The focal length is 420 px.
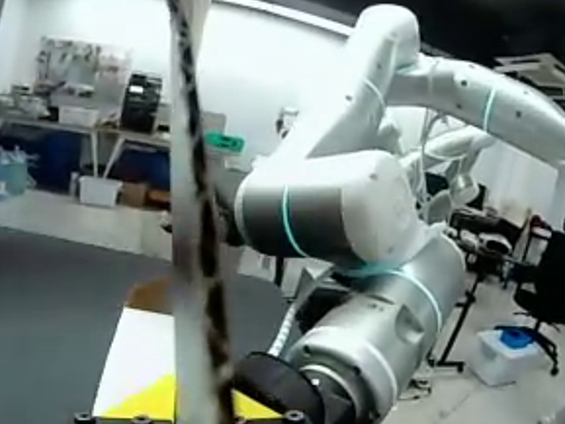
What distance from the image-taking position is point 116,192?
3842 millimetres

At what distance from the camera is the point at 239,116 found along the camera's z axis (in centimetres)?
473.0

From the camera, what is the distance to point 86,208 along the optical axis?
3553 mm

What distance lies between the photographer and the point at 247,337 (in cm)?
51.7

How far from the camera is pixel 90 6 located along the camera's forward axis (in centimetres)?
420.1

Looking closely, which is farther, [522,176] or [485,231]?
[522,176]

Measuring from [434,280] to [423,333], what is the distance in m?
0.052

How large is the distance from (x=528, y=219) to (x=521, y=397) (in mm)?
3786

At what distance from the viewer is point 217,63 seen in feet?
15.080

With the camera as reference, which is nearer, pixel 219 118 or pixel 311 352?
pixel 311 352

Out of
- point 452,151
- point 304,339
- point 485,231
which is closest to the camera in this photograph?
point 304,339

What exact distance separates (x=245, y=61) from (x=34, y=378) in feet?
15.635

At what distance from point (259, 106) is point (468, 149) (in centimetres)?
362.7

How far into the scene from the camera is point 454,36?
4.811 m

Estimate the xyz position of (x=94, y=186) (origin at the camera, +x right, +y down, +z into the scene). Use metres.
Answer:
(-1.817, -0.263, 3.734)

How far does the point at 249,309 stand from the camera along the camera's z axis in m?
0.600

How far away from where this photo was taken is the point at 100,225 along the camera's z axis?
3174 mm

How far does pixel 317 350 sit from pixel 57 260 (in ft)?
1.533

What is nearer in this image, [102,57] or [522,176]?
[102,57]

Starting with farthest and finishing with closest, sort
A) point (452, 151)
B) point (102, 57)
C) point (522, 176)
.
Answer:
point (522, 176) → point (102, 57) → point (452, 151)

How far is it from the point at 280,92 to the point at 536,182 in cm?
388.0

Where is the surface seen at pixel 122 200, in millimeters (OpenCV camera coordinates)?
(-1618, -128, 3974)

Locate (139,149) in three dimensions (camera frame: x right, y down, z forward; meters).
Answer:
(-1.515, -0.688, 4.223)
